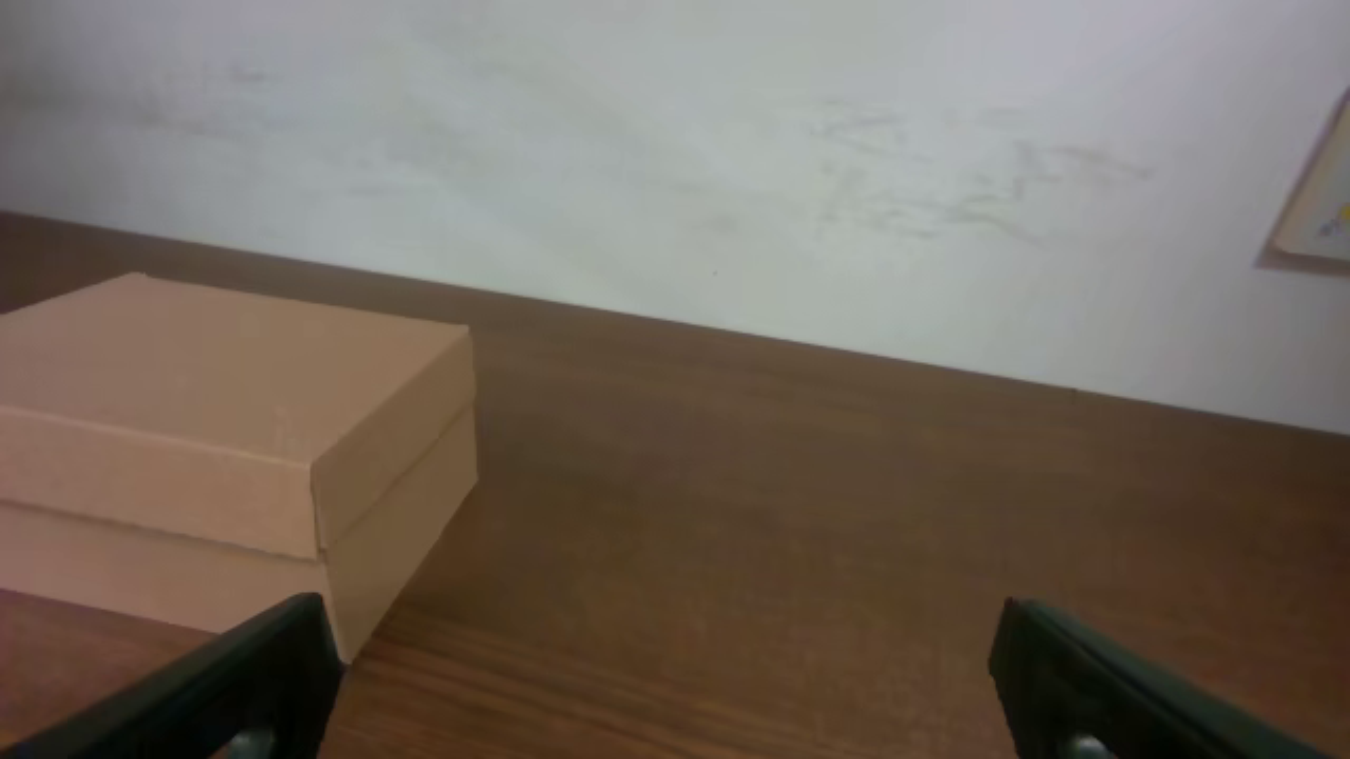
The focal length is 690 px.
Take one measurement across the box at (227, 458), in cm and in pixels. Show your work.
True size ≈ 16.3 cm
Endpoints: (201, 626), (254, 295)
Apparent size = √((254 - 201)² + (626 - 295)²) = 335 px
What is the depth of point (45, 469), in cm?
25.4
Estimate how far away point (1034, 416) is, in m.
0.541
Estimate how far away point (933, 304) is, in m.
0.592
